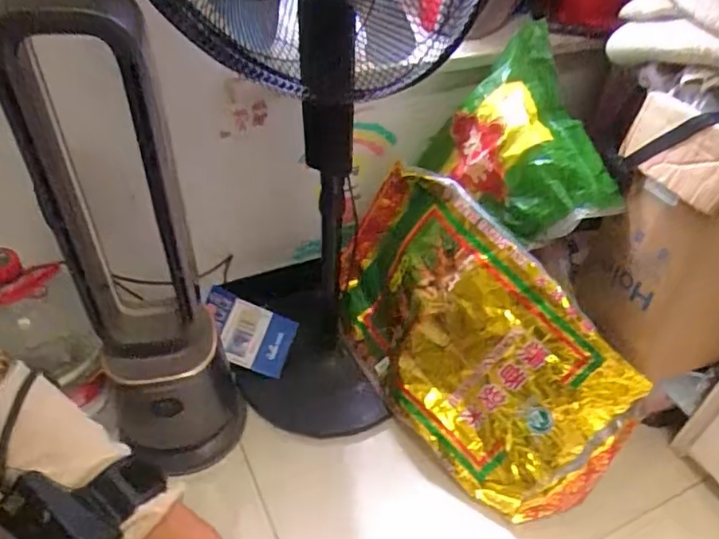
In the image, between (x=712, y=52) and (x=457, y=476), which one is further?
(x=457, y=476)

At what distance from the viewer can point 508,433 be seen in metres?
1.109

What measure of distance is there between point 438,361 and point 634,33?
2.254 feet

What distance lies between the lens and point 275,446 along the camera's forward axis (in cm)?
122.2

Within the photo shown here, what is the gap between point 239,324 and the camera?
1317 mm

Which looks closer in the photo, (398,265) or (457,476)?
(457,476)

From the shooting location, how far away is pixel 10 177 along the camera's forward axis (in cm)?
91.1

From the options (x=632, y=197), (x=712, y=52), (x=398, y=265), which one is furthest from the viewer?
(x=398, y=265)

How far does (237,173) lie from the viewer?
124.8cm

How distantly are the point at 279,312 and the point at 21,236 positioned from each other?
0.555 meters

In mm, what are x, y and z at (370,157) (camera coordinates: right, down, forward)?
(26, -246, 1334)

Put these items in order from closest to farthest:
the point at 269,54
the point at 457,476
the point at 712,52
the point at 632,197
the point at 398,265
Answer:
the point at 269,54, the point at 712,52, the point at 632,197, the point at 457,476, the point at 398,265

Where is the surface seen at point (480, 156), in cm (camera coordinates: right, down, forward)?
(23.6, -21.8, 116.3)

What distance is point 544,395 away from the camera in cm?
107.3

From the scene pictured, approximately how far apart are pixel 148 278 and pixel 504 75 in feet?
2.474

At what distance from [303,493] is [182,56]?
0.841m

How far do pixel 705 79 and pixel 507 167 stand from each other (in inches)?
13.25

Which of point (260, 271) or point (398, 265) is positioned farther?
point (260, 271)

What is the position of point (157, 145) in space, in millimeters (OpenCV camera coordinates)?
(-266, -163, 816)

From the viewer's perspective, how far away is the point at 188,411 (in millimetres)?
1078

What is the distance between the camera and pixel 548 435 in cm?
107.5

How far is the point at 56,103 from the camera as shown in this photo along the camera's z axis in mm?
775

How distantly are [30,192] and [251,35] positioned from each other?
1.468 ft
